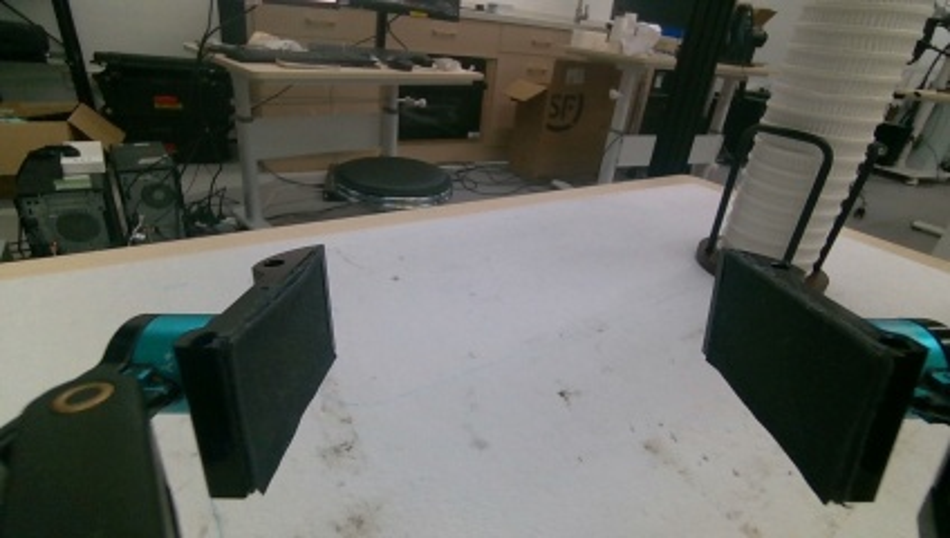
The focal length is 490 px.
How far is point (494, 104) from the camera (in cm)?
296.4
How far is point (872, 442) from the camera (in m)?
0.065
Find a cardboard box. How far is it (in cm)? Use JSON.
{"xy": [565, 108], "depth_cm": 267.5}
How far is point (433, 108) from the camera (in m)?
2.836
